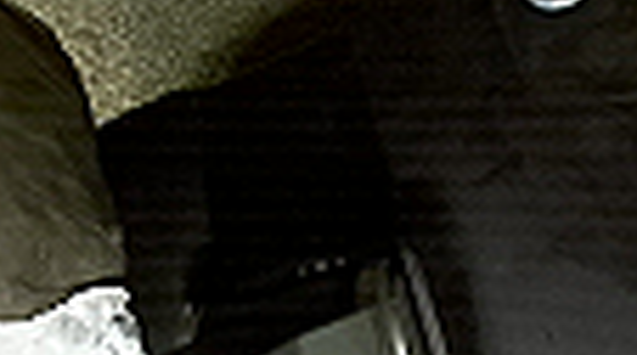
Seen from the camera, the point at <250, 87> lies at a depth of 55.3cm.
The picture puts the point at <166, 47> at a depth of 85.5cm.
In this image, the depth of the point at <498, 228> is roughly 39.6cm.
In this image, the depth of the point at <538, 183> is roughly 39.2cm.
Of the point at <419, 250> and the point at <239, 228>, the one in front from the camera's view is the point at <419, 250>.
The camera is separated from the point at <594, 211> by 37.3cm.
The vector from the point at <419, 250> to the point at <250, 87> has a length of 26.2cm.
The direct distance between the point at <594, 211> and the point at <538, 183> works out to 4.4cm.
